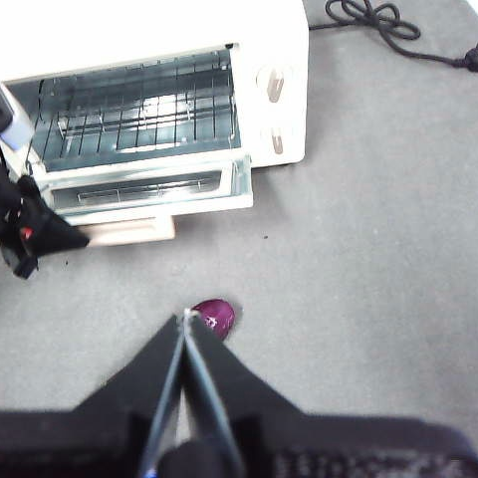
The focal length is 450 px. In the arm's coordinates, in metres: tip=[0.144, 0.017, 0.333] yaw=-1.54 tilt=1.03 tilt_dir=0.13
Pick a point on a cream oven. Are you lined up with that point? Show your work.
Cream oven: at (270, 41)
Where the gripper would land if lowered straight down: below the picture
Error right in the picture ≈ 0.058 m
Error up in the picture ≈ 0.339 m
Picture right, in the arm's axes = (cos(yaw), sin(yaw)) = (cos(-1.54), sin(-1.54)) = (0.031, -1.000)
Picture up, in the arm's axes = (-sin(yaw), cos(yaw)) = (1.000, 0.031)
Move = error right × picture right + error up × picture up = 0.058 × (0.031, -1.000) + 0.339 × (1.000, 0.031) = (0.341, -0.047) m
New position = tip + move = (0.144, 0.017) + (0.341, -0.047) = (0.485, -0.030) m
Distance to move = √(0.341² + (-0.047)²) = 0.344 m
Lined up (within 0.02 m)? 0.344 ≥ 0.02, so no
